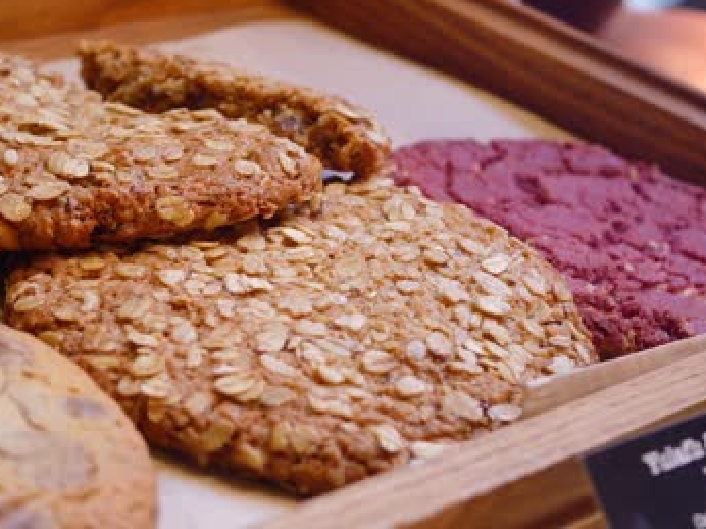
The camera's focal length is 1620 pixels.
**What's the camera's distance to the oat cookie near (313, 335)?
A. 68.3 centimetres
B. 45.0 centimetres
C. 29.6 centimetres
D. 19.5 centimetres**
C

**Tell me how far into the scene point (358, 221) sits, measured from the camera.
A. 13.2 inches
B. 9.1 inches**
A

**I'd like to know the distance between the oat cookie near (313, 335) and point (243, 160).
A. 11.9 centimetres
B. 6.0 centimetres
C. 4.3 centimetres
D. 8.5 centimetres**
C

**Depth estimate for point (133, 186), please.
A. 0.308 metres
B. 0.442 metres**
A

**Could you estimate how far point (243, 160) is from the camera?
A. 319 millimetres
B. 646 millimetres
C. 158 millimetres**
A

